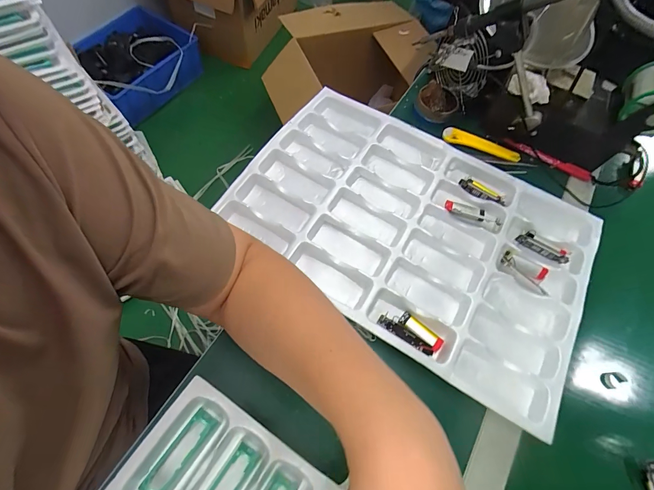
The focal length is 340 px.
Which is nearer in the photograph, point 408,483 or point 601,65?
point 408,483

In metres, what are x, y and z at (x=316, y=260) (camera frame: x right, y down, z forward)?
(-0.014, 0.020, 0.437)

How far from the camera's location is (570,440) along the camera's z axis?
476 mm

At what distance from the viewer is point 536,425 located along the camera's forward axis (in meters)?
0.360

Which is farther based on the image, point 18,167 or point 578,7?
point 578,7

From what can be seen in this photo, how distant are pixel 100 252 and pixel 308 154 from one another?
13.76 inches

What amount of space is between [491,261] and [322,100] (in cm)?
34.7

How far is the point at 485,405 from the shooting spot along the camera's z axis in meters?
0.368

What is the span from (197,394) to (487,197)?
450 millimetres

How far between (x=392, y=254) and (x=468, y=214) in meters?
0.141

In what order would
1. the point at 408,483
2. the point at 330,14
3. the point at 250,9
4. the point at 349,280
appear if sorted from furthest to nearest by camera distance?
the point at 250,9 → the point at 330,14 → the point at 349,280 → the point at 408,483

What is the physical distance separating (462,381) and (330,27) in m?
1.450

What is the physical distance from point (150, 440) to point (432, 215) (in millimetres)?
424

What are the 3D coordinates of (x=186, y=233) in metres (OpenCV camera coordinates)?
(-0.108, -0.009, 0.257)

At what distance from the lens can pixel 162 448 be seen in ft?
1.057

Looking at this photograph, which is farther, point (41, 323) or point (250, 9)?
point (250, 9)

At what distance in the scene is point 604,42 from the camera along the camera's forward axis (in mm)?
624

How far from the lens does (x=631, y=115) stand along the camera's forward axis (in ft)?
1.505

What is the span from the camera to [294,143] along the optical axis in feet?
1.651

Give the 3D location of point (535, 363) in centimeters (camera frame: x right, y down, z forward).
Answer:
(24.2, 13.8, 39.6)

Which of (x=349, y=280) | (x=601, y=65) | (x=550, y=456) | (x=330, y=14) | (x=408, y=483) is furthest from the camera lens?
(x=330, y=14)

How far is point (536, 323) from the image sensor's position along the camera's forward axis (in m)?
0.427

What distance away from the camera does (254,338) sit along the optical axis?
0.294 m
